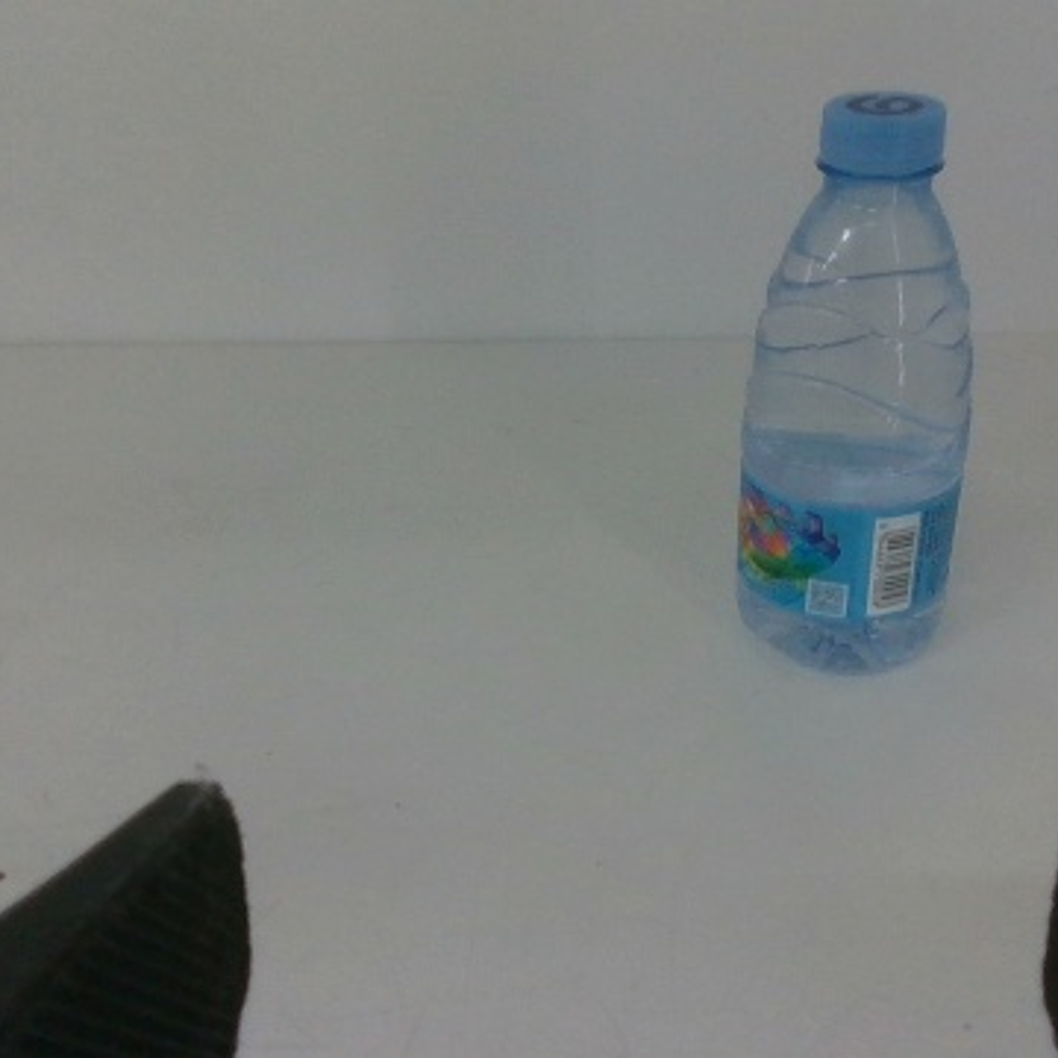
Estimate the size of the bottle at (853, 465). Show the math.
Actual size ≈ 16.3 cm
Endpoints: (842, 672), (875, 91)
Size in the image = √((875 − 842)² + (672 − 91)²) = 582 px
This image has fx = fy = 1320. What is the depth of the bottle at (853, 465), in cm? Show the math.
Depth = focal length × actual size ÷ size in the image = 1320 × 16.3 ÷ 582 = 37.0 cm
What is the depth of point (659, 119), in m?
0.57
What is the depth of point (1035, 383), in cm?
59.1
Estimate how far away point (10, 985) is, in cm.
8.2
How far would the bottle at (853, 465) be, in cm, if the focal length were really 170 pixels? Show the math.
Depth = focal length × actual size ÷ size in the image = 170 × 16.3 ÷ 582 = 4.8 cm
